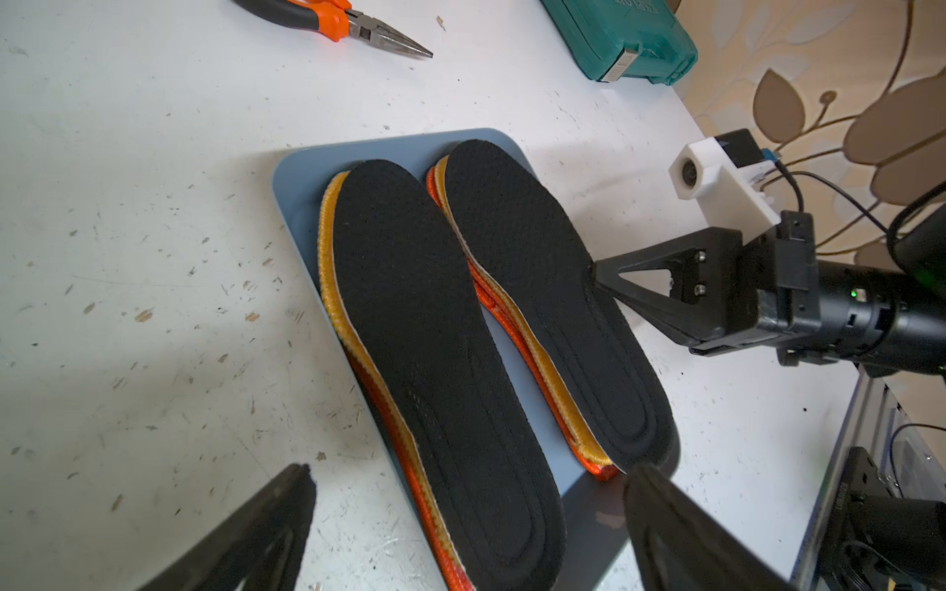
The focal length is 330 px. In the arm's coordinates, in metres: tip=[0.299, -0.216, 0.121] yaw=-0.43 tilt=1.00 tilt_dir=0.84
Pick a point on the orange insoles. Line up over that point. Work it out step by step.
Orange insoles: at (593, 464)
Where the gripper would land: (388, 476)
Offset right in the image ≈ 0.137 m
Offset up in the image ≈ 0.006 m
Image right, in the arm's axes = (cos(yaw), sin(yaw)) = (cos(-0.43), sin(-0.43)) = (0.909, -0.417)
Image up, in the arm's axes = (-sin(yaw), cos(yaw)) = (0.417, 0.909)
Move = offset right × image right + offset up × image up = 0.137 × (0.909, -0.417) + 0.006 × (0.417, 0.909) = (0.127, -0.052) m
Target = tip + move = (0.299, -0.216) + (0.127, -0.052) = (0.426, -0.268) m
Length of the move = √(0.127² + (-0.052)²) = 0.137 m
Lined up to begin with (within 0.02 m)? 0.137 ≥ 0.02, so no
